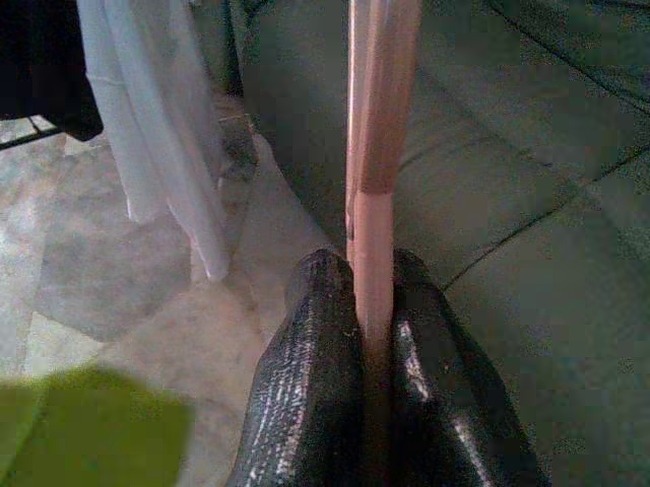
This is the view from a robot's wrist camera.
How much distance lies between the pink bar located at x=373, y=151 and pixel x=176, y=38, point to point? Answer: 63.7 cm
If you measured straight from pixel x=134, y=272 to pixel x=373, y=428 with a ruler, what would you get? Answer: 86.8 cm
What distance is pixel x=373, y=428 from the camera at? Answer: 6.7 cm
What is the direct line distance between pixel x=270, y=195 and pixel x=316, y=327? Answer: 92.2 cm
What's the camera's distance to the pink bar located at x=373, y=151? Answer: 6.4 cm
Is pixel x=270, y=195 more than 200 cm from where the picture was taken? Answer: no
